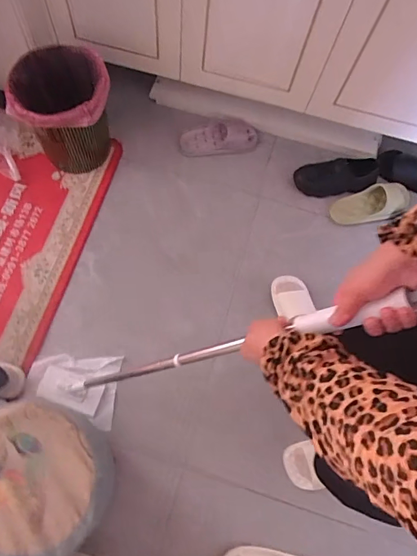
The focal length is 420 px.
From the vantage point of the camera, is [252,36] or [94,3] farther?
[94,3]

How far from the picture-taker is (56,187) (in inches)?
50.78

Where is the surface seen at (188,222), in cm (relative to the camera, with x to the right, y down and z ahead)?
(-6.7, -18.3, 137.2)

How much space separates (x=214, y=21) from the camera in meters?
1.048

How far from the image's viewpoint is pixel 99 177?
131.6 cm

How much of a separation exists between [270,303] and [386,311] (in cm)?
79.6

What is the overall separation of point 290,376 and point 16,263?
1012 millimetres

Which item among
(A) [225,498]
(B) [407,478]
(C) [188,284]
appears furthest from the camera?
(C) [188,284]

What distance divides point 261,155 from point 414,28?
579 mm

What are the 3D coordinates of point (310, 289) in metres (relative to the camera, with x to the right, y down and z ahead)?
(0.288, 0.030, 1.212)

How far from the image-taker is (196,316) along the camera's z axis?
1.205 m

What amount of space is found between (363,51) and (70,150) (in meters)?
0.865

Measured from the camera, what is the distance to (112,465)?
1040 mm

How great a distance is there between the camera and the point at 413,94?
111.0 centimetres

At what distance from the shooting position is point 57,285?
1153 millimetres

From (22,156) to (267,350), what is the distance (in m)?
1.199

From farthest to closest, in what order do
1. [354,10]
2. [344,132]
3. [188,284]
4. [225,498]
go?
[344,132] > [188,284] > [225,498] > [354,10]

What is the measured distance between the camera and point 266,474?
107.8 cm

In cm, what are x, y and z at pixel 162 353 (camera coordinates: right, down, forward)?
(-13.0, 20.7, 116.8)

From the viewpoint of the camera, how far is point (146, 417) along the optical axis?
1.098 metres

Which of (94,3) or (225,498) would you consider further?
(94,3)

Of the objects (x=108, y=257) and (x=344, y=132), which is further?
(x=344, y=132)

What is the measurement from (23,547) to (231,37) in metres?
1.226
